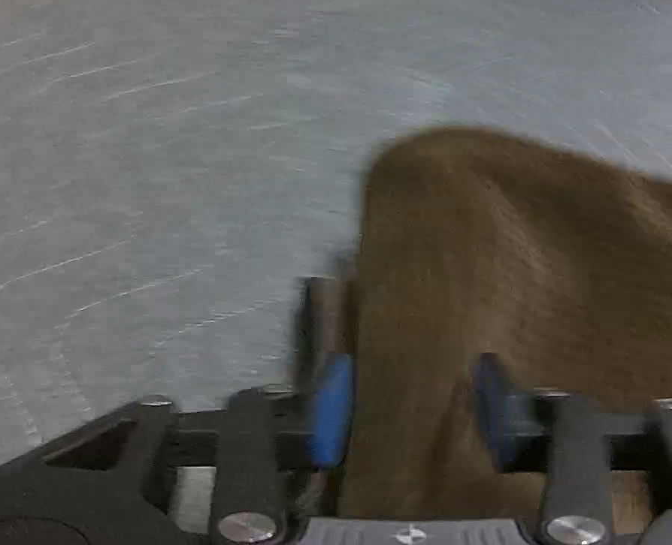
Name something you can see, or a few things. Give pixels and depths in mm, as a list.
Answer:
- grey-blue mat [207, 67]: 442 mm

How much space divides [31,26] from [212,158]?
9.81 inches

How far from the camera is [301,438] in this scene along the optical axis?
0.315 ft

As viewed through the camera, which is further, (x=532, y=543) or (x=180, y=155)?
(x=180, y=155)

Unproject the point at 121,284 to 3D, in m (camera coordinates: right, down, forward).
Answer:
(-0.137, 0.009, 0.341)

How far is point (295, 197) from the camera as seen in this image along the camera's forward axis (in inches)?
15.52

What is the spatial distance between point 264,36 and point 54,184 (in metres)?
0.230

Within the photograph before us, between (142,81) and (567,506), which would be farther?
(142,81)

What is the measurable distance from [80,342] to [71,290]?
3.6cm

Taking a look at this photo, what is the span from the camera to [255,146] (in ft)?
1.347

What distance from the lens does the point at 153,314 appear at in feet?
1.102

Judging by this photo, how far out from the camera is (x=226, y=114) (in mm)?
421

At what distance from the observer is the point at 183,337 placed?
33.2 centimetres

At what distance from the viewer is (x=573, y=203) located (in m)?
0.222

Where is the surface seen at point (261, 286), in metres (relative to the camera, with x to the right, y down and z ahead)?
(-0.048, 0.009, 0.357)

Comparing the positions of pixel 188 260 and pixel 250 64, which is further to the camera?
pixel 250 64

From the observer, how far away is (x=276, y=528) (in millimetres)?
66

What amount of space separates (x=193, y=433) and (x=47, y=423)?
0.833 ft
